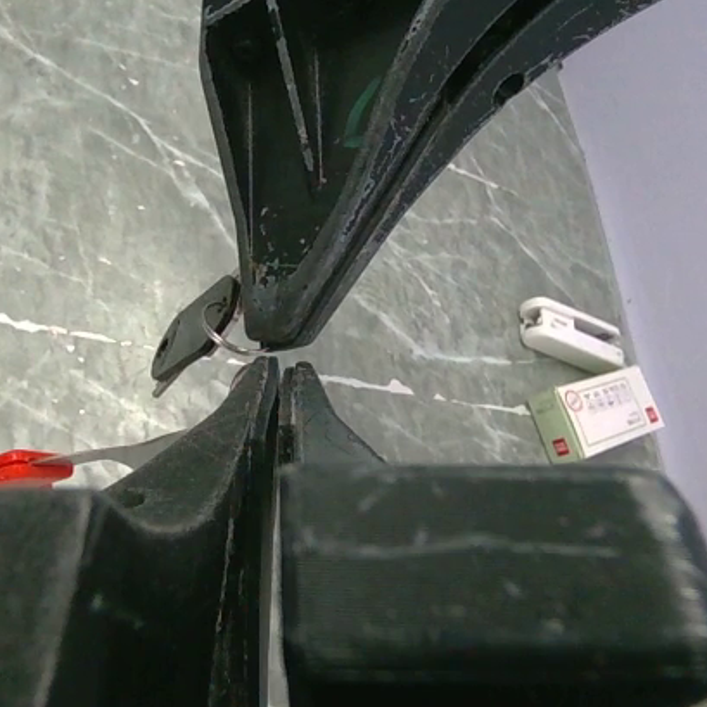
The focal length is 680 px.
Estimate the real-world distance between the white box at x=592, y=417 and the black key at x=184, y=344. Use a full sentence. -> The segment joining the white box at x=592, y=417 and the black key at x=184, y=344 has a length of 429 mm.
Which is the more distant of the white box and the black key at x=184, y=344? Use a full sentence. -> Ranking the white box and the black key at x=184, y=344 by depth, the farther comes out as the white box.
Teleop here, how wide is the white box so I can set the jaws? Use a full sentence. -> In reality, the white box is 54 mm wide.
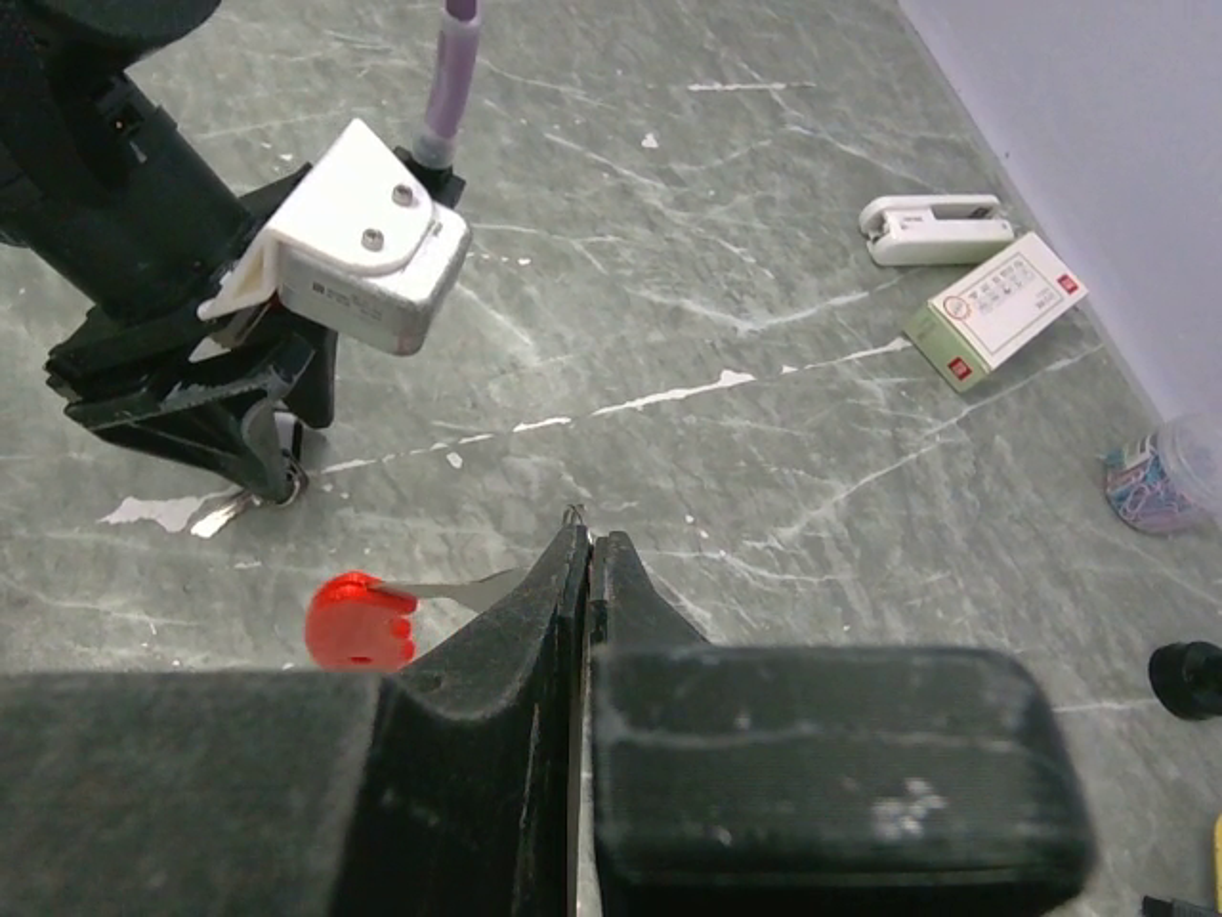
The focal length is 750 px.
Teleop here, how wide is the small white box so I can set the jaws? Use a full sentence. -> In reality, the small white box is 54 mm wide.
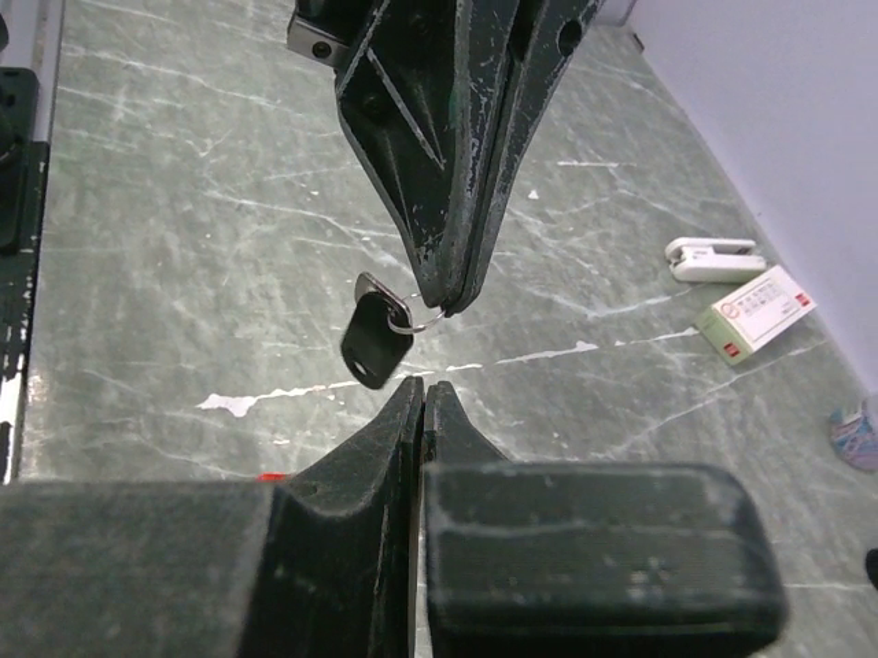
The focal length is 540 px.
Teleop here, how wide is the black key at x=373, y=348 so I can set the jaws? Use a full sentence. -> In reality, the black key at x=373, y=348 is 21 mm wide.
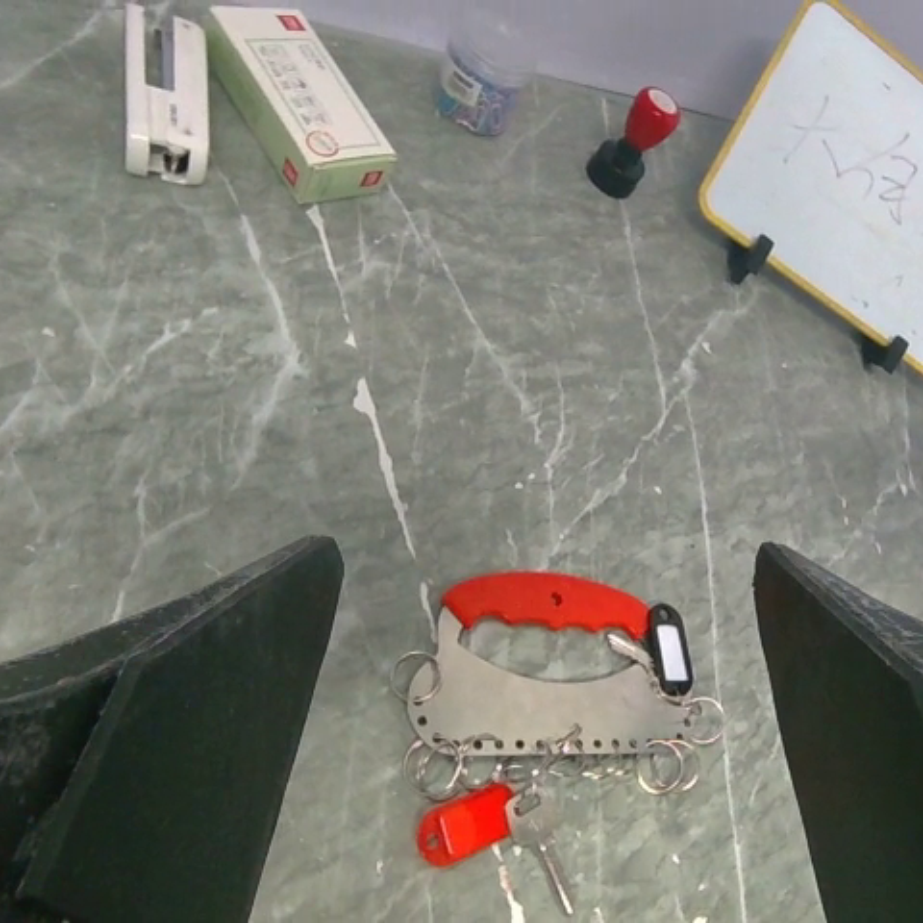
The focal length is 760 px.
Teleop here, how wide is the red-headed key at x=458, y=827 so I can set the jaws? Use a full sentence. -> In reality, the red-headed key at x=458, y=827 is 22 mm wide.
